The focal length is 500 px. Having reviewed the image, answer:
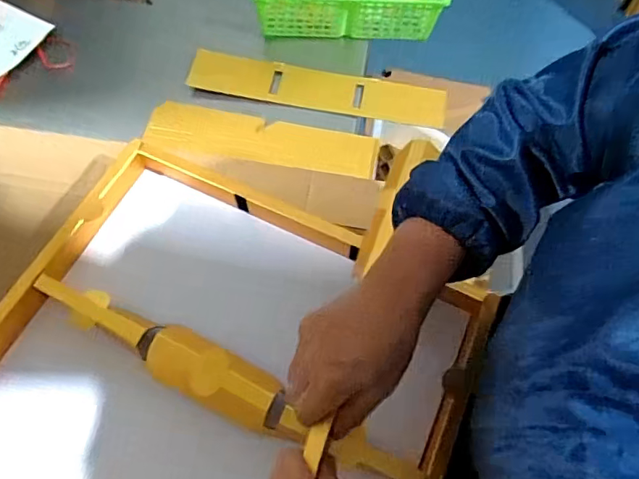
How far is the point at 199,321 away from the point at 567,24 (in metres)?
1.865

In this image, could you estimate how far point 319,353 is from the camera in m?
0.366

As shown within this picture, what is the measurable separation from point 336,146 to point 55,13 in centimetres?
56.7

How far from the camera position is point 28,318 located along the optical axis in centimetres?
52.5

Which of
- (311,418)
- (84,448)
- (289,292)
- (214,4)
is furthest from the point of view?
(214,4)

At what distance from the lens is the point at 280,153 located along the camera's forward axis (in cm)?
80.5

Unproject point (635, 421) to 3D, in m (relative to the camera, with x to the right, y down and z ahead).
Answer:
(0.137, 0.079, 0.224)

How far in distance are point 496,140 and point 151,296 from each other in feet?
1.372

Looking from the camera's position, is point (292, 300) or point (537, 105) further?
point (292, 300)

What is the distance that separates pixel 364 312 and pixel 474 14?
1765 mm

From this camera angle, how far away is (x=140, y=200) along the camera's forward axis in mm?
613

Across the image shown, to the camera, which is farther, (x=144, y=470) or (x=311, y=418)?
(x=144, y=470)

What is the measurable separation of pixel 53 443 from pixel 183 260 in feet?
0.714

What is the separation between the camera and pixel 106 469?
1.613ft

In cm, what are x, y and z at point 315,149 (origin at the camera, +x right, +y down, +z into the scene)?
(-0.7, -14.6, 80.3)

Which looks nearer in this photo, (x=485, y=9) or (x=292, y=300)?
(x=292, y=300)

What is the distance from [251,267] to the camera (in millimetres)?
584

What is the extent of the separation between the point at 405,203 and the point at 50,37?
0.799m

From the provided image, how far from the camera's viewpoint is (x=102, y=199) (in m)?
0.566

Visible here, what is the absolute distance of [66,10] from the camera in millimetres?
883

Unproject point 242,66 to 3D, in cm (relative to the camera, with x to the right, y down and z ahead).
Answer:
(-13.2, -29.7, 84.4)

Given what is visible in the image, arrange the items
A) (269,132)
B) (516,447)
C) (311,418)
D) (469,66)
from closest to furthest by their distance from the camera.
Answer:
1. (516,447)
2. (311,418)
3. (269,132)
4. (469,66)

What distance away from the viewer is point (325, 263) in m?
0.578
